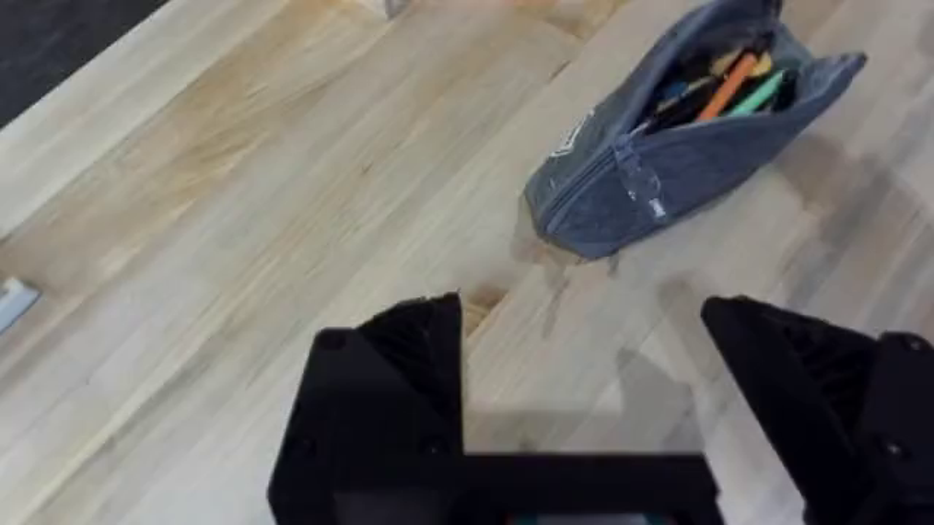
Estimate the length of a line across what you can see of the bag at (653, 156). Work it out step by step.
True span ≈ 23.7 cm
Endpoints: (558, 246), (789, 29)
Apparent span = √((789 - 558)² + (246 - 29)²) = 317 px
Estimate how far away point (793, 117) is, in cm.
31.0
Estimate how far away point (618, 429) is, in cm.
33.8
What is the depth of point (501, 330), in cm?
36.3
